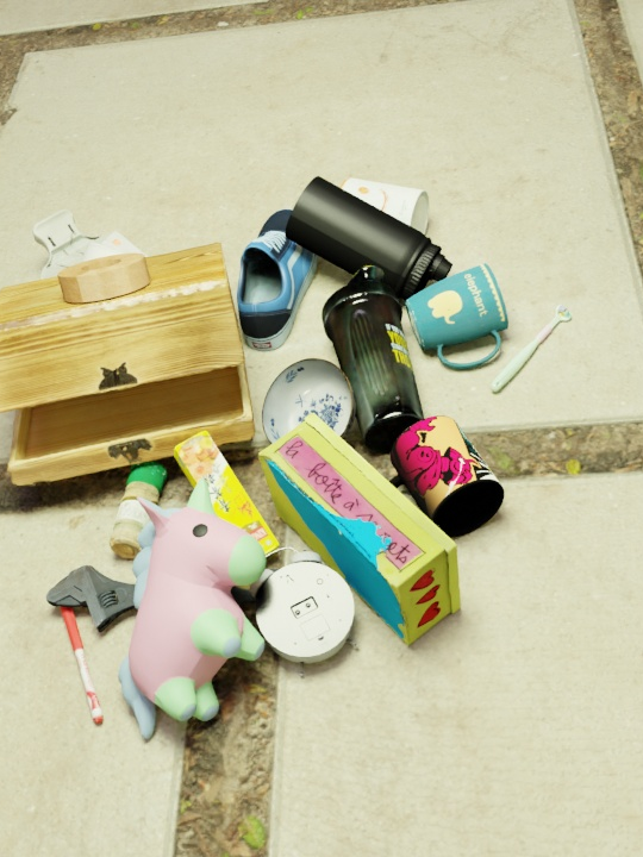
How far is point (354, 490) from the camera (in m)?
1.04
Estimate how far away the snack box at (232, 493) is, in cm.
114.6
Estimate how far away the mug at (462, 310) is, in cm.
128.1
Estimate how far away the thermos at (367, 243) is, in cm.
134.6
